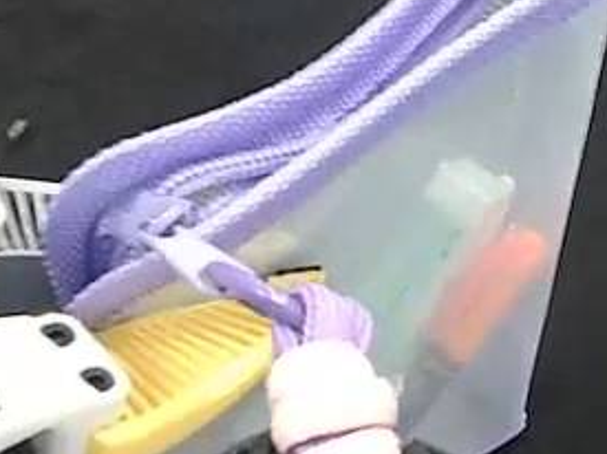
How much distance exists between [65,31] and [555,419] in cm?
19.4

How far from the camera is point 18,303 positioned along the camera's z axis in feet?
0.579

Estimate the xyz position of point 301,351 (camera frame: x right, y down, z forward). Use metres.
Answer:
(0.000, 0.017, 0.136)

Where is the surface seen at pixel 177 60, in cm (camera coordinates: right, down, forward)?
(-3.9, -5.2, 32.6)

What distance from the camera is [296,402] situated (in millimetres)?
128

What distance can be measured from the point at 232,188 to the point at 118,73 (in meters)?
0.166

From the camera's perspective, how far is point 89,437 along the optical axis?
5.75 inches

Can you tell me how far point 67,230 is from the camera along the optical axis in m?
0.169

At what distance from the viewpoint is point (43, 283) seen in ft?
0.586

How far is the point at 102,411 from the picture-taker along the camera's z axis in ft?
0.477

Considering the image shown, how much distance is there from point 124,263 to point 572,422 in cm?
19.1

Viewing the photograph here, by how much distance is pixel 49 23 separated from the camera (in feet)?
1.060

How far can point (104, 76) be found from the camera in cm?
32.1

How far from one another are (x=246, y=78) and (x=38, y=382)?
0.645 ft

